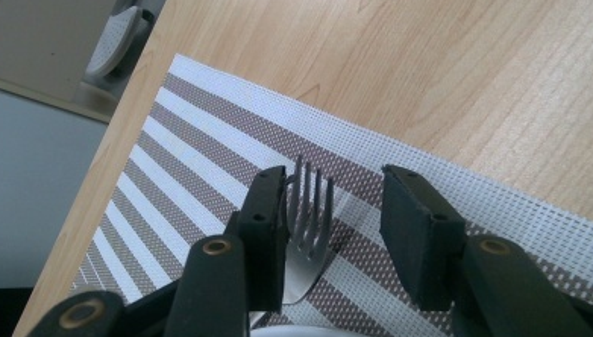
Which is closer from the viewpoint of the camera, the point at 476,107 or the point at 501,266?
the point at 501,266

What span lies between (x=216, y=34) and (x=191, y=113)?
0.175ft

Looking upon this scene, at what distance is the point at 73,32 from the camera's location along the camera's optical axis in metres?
1.078

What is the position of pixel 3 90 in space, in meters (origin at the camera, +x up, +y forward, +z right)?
(0.235, 1.001, -0.881)

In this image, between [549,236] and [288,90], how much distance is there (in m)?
0.118

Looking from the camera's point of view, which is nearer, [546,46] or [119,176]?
[546,46]

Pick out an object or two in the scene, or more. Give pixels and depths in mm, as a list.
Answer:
- fork (305, 220): 119 mm
- striped placemat (199, 144): 194 mm

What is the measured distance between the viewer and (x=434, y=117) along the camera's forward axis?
116 mm

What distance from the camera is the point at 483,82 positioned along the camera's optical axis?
0.109m

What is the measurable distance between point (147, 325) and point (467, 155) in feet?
0.334

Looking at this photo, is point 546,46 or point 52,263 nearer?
point 546,46

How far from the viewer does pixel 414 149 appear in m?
0.118

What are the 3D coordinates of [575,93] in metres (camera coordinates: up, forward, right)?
(0.022, 0.094, 0.081)

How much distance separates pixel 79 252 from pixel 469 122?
27.9cm

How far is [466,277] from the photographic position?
0.211 feet

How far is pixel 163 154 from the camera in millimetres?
215

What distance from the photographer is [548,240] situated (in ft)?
0.293

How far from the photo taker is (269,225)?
7.5 centimetres
